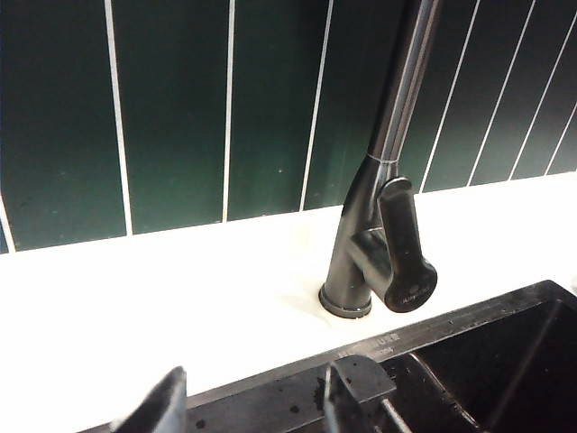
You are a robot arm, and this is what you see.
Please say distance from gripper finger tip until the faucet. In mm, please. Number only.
215
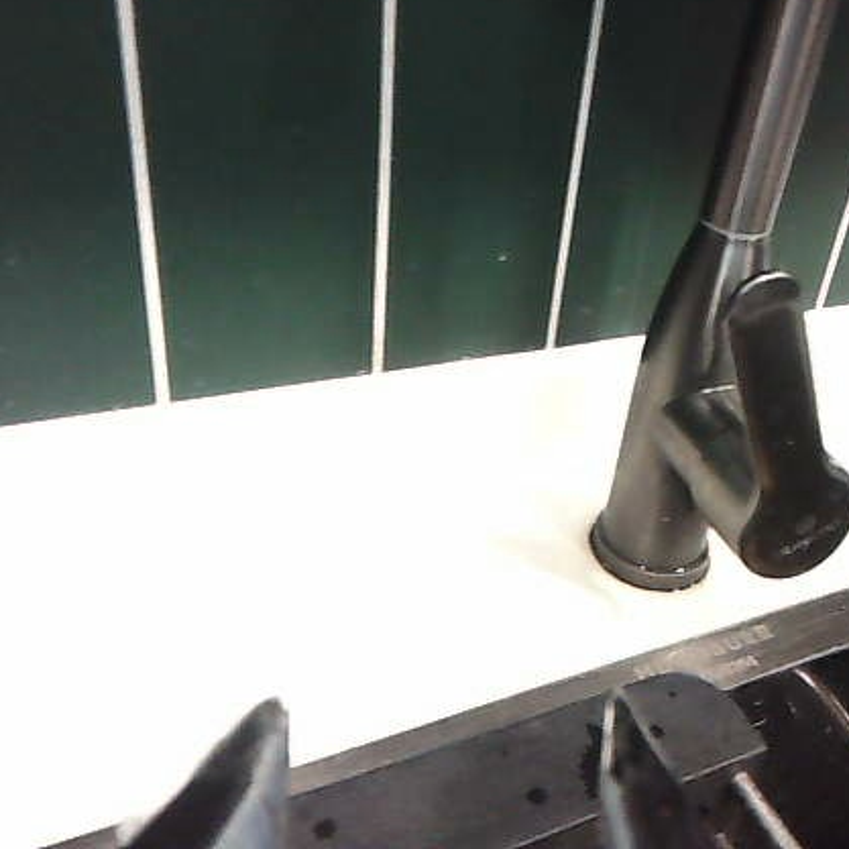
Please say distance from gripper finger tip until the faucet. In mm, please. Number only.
217
